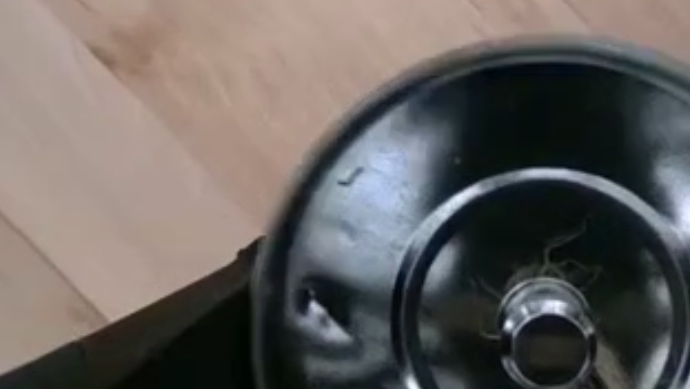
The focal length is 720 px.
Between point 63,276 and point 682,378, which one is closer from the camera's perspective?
point 682,378

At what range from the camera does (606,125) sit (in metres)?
0.09

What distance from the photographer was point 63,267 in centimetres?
20.4

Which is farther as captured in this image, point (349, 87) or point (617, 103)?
point (349, 87)

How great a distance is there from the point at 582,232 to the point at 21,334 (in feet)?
0.56

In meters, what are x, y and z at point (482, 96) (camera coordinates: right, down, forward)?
(0.017, -0.012, 0.088)

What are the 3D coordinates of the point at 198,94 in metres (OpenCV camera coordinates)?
(-0.036, -0.025, 0.191)

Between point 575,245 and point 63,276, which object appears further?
point 63,276

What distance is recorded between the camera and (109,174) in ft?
0.65

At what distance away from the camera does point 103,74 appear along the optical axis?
19.6 centimetres

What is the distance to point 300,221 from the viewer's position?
0.308ft

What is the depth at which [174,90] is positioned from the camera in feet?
0.63

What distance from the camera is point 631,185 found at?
0.277 feet

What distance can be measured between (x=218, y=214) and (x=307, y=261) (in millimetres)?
103

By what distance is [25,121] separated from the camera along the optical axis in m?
0.20

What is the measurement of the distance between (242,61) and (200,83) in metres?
0.01
